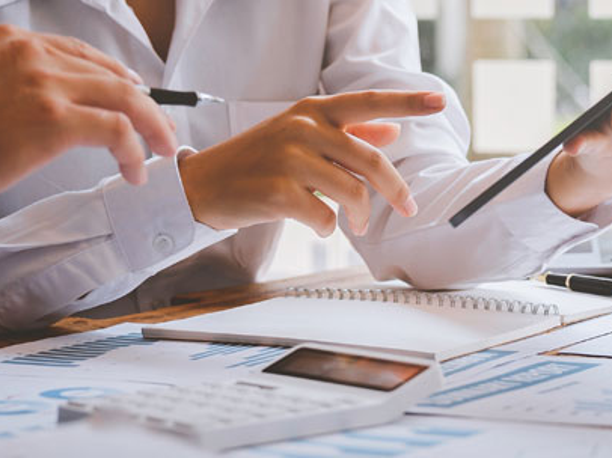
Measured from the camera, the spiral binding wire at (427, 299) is 1088mm away.
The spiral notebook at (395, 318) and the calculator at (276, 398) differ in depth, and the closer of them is the calculator.
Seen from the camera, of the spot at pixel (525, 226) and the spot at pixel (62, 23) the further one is the spot at pixel (62, 23).
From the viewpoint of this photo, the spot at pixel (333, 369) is 819mm away.
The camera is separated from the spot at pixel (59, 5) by 1321mm.
